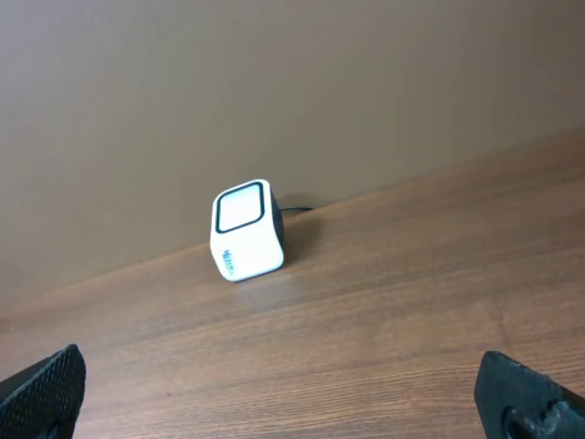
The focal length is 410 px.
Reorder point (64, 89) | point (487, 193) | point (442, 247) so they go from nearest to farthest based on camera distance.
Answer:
point (442, 247) < point (487, 193) < point (64, 89)

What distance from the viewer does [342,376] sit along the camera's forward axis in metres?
0.33

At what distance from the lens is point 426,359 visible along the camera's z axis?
1.037 ft

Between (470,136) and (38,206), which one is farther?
(38,206)

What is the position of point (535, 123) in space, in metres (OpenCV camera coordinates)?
(0.326, -0.129, 0.552)

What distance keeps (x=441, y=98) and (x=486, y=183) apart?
0.431ft

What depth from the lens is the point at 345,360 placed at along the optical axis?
345mm

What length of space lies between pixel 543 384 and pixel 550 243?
0.35 meters

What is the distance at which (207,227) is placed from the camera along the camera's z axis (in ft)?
2.24

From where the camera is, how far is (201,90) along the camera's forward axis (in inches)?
22.72

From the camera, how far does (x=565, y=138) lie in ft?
1.75

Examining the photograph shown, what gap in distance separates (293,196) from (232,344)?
0.28m

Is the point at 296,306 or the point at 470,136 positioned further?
the point at 470,136

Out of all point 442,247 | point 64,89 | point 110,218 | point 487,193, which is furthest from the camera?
point 110,218

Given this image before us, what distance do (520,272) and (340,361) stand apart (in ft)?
0.57

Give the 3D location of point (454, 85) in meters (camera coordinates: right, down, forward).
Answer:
(0.213, -0.176, 0.542)

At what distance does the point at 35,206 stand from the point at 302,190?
1.558ft

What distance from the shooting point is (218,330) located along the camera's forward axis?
1.486 feet

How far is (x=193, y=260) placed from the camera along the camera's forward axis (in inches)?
25.37

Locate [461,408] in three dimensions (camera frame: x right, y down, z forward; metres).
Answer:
(0.112, 0.125, 0.270)

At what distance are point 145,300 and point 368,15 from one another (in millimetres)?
491

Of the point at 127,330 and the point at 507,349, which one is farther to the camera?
the point at 127,330

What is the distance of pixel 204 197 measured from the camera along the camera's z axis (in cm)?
65.9
